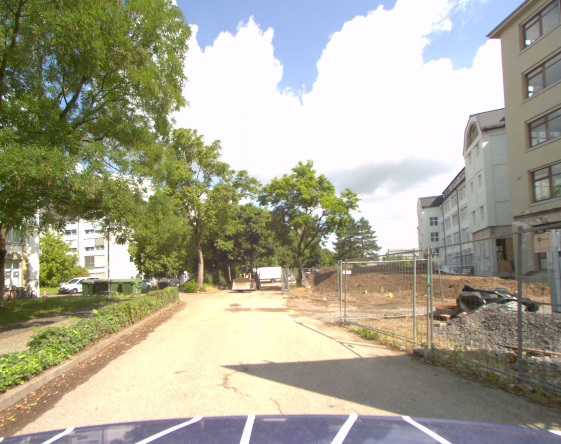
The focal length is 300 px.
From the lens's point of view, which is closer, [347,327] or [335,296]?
[347,327]

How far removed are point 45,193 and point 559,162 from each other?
30.2 metres

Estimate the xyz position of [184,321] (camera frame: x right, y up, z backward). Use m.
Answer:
(-3.64, -3.69, -10.59)

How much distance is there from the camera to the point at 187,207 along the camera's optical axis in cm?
2363

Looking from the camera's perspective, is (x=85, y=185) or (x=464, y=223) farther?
(x=464, y=223)

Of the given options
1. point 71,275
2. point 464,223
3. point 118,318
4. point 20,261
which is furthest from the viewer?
point 464,223

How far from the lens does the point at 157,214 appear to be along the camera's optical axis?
449 inches

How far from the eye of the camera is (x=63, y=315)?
10859 mm

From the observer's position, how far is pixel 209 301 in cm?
1899

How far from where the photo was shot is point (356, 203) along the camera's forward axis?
2653cm

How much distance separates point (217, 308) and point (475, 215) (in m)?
40.0

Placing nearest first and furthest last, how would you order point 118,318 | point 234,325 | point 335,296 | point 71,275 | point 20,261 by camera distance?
point 118,318 → point 234,325 → point 335,296 → point 20,261 → point 71,275

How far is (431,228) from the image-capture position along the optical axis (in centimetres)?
8000

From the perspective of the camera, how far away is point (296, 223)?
2563cm

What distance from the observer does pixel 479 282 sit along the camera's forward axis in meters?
17.3

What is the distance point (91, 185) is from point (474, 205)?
45985mm

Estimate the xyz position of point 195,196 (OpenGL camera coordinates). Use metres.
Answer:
(-6.60, 1.89, -22.88)

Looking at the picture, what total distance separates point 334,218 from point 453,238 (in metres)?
55.8

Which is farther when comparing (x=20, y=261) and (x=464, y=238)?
(x=464, y=238)

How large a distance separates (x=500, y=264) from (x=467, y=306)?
110ft

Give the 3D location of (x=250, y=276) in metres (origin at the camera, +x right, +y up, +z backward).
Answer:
(-3.01, -5.18, -28.15)

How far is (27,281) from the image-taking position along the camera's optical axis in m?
22.7

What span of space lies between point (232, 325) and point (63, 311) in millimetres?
8304
